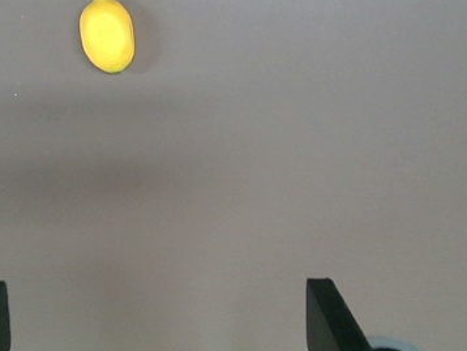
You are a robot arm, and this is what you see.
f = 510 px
Input: How far off are the gripper fingertips from the lemon at x=107, y=41 (cm)?
Output: 43.8 cm.
